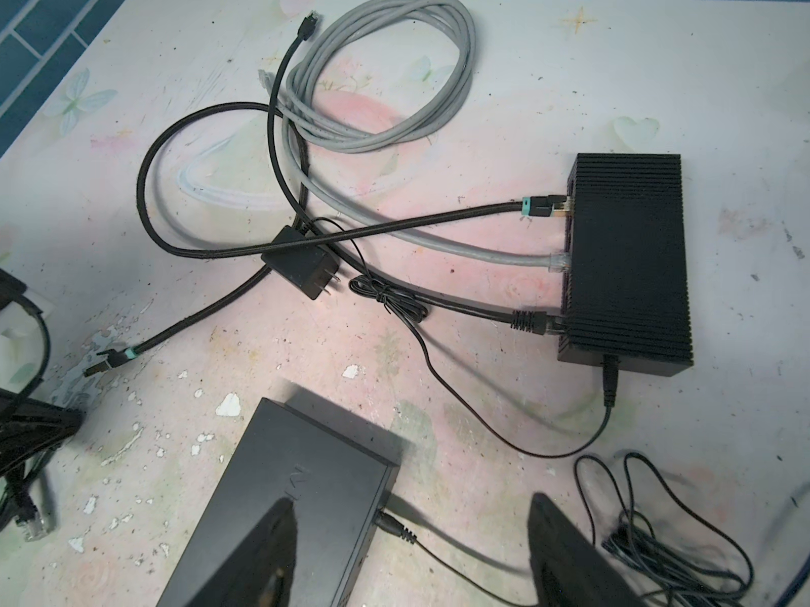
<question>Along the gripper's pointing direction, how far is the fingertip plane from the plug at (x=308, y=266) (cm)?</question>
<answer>The plug at (x=308, y=266): 18.9 cm.</answer>
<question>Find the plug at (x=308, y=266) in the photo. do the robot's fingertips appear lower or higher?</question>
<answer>In the photo, the robot's fingertips appear lower than the plug at (x=308, y=266).</answer>
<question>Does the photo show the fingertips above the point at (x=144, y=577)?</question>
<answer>Yes.</answer>
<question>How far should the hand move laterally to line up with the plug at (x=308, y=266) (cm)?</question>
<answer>It comes to 7.2 cm left.</answer>
